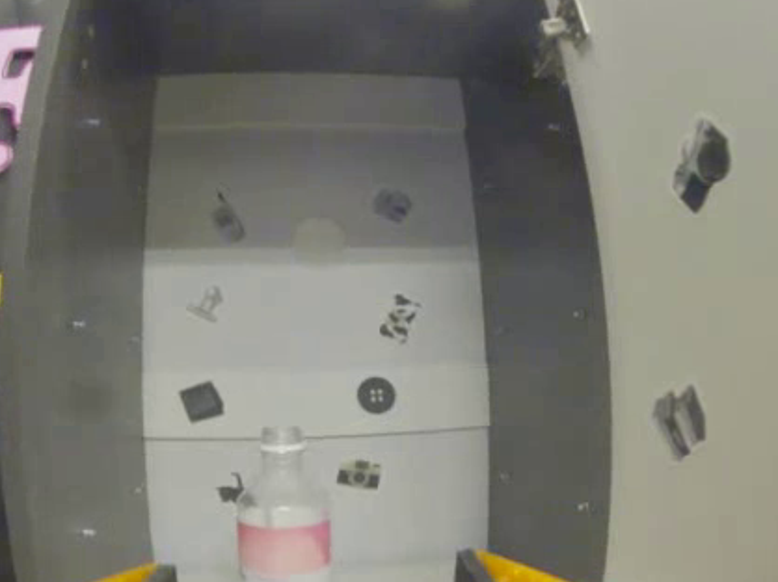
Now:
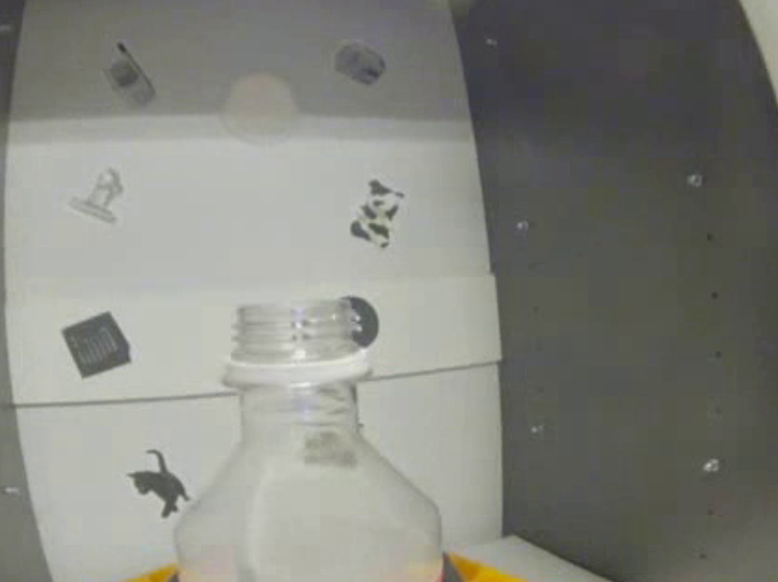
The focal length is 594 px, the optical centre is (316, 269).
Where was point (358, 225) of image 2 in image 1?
[385, 327]
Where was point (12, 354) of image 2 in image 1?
[144, 405]
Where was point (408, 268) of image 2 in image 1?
[420, 358]
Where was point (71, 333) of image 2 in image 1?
[185, 394]
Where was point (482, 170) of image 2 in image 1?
[483, 284]
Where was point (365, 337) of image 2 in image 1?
[385, 405]
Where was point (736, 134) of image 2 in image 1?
[595, 287]
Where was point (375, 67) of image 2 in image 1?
[403, 207]
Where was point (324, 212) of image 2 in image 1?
[361, 318]
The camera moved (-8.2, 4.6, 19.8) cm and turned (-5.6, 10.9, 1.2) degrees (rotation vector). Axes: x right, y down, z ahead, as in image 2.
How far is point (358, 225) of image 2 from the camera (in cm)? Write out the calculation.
Match in image 1: (385, 327)
Lens distortion: too large to triangulate
Estimated depth: about 45.7 cm
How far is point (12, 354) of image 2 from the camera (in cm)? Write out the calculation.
Match in image 1: (144, 405)
Lens distortion: too large to triangulate
Estimated depth: about 38.0 cm
